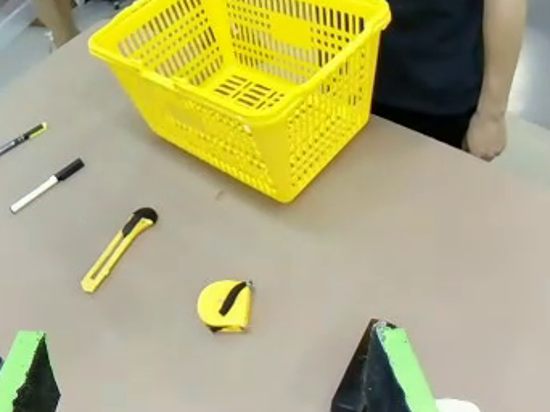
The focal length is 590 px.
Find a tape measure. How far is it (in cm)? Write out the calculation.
Pixel: (227, 304)
Opposite edges: (197, 306), (250, 306)
Size in the image = 250 - 197 = 53 px
Physical size ≈ 6.1 cm
Depth = focal length × physical size / size in the image = 590 × 6.1 / 53 = 67.9 cm
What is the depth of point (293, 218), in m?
0.729
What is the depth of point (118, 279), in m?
0.734
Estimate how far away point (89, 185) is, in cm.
87.6
